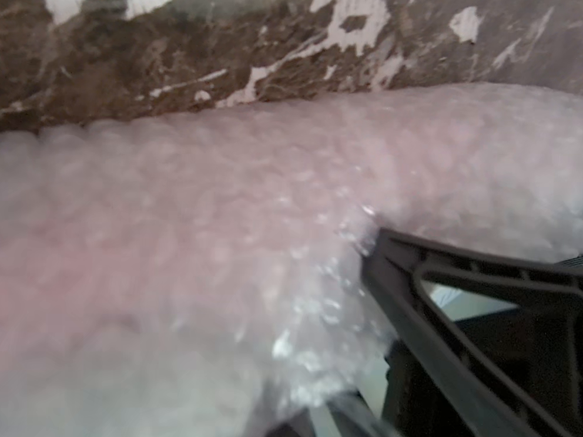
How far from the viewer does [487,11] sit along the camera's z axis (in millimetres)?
171

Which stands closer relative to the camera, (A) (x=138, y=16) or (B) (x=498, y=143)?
(A) (x=138, y=16)

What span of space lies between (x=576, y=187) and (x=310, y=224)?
3.39 inches

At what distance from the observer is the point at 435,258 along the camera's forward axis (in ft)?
0.352

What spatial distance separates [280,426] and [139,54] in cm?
8.8

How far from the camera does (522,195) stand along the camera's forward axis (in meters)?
0.118

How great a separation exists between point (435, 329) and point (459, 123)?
0.058 m

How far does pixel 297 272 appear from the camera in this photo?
3.58 inches

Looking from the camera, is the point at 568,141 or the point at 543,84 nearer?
the point at 568,141

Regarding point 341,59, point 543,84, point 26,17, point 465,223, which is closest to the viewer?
point 26,17

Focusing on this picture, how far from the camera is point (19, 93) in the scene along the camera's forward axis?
8.8 cm

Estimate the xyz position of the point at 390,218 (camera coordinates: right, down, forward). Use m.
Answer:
(0.026, -0.001, 0.105)

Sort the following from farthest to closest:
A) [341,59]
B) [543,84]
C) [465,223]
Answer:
[543,84] > [341,59] > [465,223]

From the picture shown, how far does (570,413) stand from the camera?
102mm

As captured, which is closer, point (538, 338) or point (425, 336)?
point (425, 336)

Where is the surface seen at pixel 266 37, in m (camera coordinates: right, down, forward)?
(-0.008, -0.052, 0.116)

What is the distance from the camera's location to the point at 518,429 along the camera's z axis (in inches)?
3.66

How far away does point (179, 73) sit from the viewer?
107mm

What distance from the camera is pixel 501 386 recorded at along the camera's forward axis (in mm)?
97

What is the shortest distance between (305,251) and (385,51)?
0.095 meters

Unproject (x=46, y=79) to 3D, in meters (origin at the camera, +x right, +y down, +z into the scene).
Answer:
(-0.058, -0.031, 0.089)

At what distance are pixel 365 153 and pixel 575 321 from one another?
73 mm

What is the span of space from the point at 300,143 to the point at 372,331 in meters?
0.049
